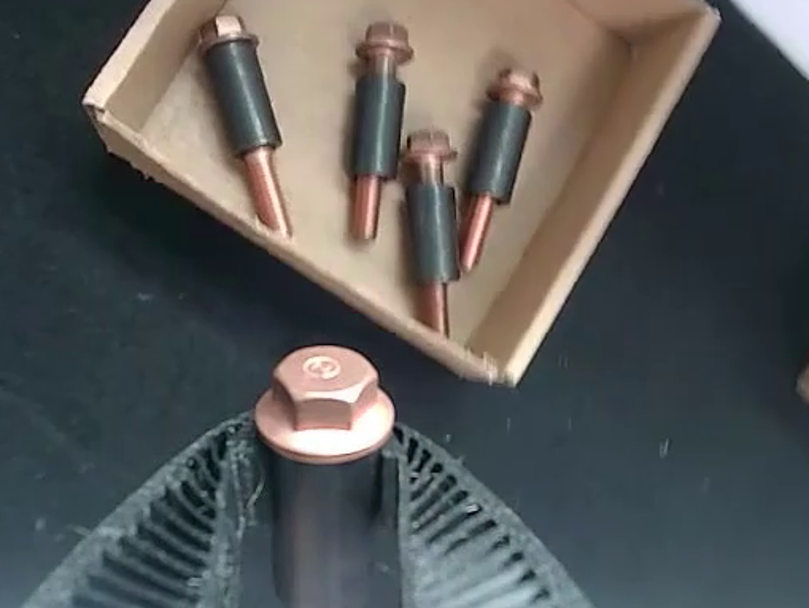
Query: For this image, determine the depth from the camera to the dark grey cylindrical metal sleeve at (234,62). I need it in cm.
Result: ~25.7 centimetres
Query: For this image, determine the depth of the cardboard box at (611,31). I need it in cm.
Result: ~29.4 centimetres
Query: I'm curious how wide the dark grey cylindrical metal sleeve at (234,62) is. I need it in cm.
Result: ~1.8 centimetres
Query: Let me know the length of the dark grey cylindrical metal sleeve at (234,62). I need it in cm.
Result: ~3.8 centimetres
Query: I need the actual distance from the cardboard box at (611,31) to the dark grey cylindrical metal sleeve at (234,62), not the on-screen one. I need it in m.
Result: ~0.154 metres
